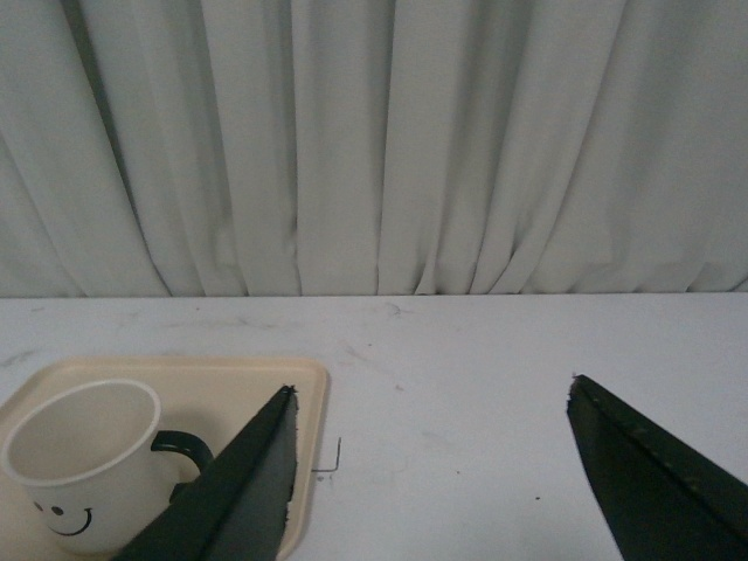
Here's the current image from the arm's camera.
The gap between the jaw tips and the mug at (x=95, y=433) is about 35.6 centimeters.
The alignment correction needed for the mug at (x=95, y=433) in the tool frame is 22.6 centimeters to the left and 21.0 centimeters down.
